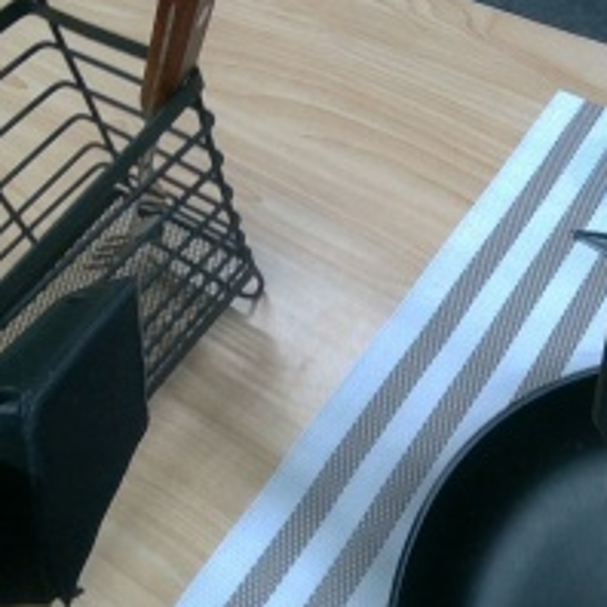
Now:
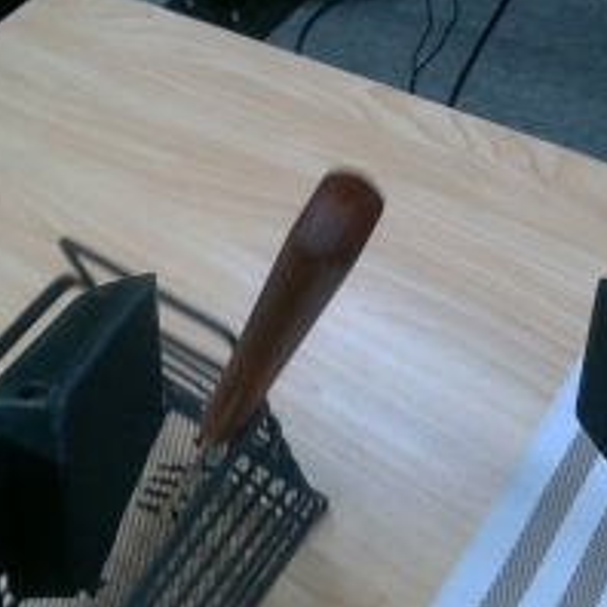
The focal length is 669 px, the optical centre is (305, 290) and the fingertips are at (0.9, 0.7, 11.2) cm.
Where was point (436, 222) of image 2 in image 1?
[376, 66]
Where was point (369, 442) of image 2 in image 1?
[303, 239]
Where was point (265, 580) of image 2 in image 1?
[191, 338]
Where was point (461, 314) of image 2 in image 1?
[394, 139]
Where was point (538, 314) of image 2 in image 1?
[465, 139]
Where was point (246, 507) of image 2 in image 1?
[181, 284]
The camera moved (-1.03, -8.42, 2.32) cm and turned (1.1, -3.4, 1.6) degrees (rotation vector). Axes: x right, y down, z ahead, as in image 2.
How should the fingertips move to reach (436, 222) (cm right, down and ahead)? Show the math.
In image 1: (376, 66)
Lens distortion: small
Corrected for the turn = (376, 66) rotated by (-1.1, 3.4, -1.6) degrees = (410, 76)
Parallax in y = 76 - 222 = -146 px
Pixels from centre = 76 - 290 = -214 px
Depth = (focal length * move down - pixels from centre * move ahead) / parallax = (669 * (-8.42) - (-214) * 2.32) / (-146) = (-5632.98 - (-496.48)) / (-146) = -5136.5 / (-146) = 35.2 cm
Right of the camera = (x - centre x) * depth / focal length = (436 - 305) * 35.2 / 669 = 6.9 cm
Down from the camera = (y - centre y) * depth / focal length = (222 - 290) * 35.2 / 669 = -3.6 cm
From the fingertips = (right, down, depth) - fingertips = (6.9, -3.6, 35.2) - (0.9, 0.7, 11.2) = (6.0, -4.3, 24.0) cm
Would the fingertips close on that exact spot? no
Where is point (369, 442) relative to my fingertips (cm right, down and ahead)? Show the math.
In image 1: (303, 239)
Lens distortion: small
Corrected for the turn = (303, 239) rotated by (-1.1, 3.4, -1.6) degrees = (341, 251)
Parallax in y = 251 - 442 = -191 px
Pixels from centre = 251 - 290 = -39 px
Depth = (focal length * move down - pixels from centre * move ahead) / parallax = (669 * (-8.42) - (-39) * 2.32) / (-191) = (-5632.98 - (-90.48)) / (-191) = -5542.5 / (-191) = 29.0 cm
Right of the camera = (x - centre x) * depth / focal length = (369 - 305) * 29.0 / 669 = 2.8 cm
Down from the camera = (y - centre y) * depth / focal length = (442 - 290) * 29.0 / 669 = 6.6 cm
From the fingertips = (right, down, depth) - fingertips = (2.8, 6.6, 29.0) - (0.9, 0.7, 11.2) = (1.9, 5.9, 17.8) cm
Would the fingertips close on that exact spot? no
